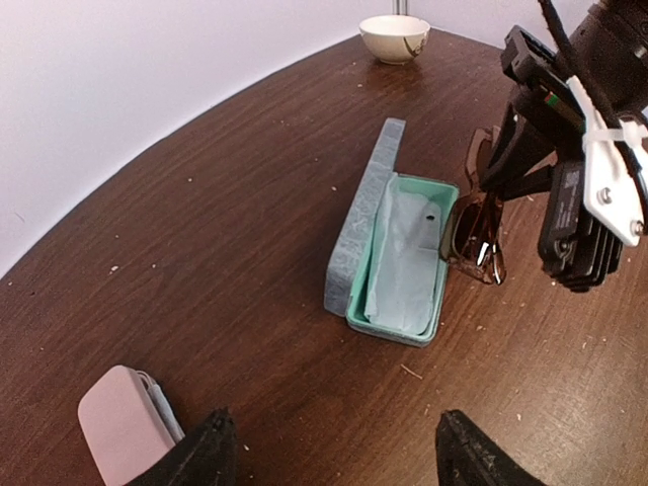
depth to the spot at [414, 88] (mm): 451
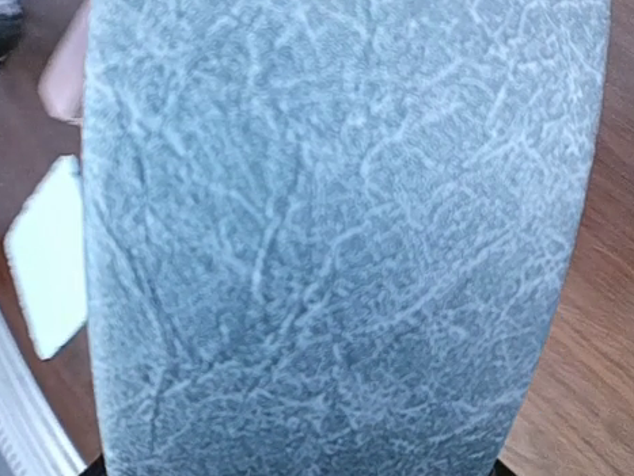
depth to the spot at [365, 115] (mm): 47
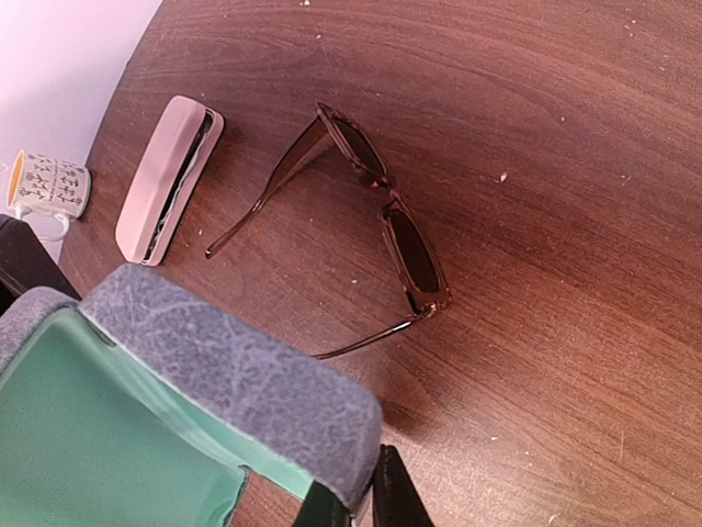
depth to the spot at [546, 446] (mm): 173
